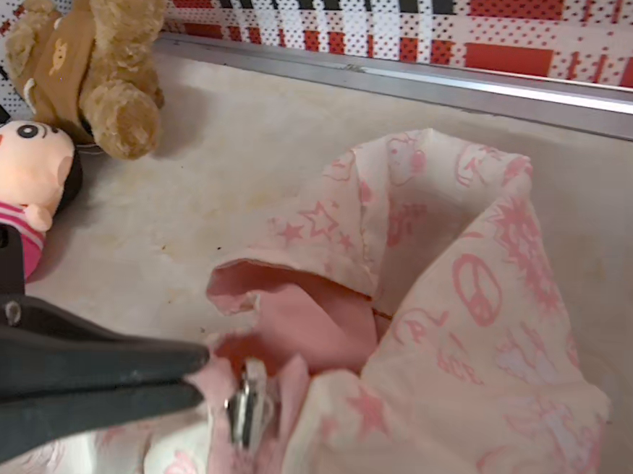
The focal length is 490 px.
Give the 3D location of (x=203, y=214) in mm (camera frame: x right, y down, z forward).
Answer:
(-109, -20, 456)

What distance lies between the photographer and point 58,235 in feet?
1.610

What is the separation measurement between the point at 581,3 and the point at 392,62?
0.153m

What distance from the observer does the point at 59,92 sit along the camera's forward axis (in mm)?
517

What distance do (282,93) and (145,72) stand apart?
15.3 centimetres

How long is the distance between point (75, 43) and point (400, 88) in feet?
1.121

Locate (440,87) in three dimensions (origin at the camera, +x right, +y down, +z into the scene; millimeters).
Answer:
(101, -121, 493)

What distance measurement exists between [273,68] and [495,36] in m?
0.210

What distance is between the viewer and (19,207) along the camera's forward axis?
0.441 m

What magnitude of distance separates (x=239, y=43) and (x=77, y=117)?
0.732 ft

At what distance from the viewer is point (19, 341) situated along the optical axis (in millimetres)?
96

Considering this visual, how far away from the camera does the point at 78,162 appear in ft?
1.669

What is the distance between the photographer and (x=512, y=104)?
0.460 metres

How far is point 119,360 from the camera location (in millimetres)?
104

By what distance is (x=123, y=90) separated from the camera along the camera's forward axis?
452mm

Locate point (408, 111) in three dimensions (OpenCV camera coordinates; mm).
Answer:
(71, -98, 467)

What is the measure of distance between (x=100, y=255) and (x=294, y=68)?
281 mm

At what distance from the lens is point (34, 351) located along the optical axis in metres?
0.097
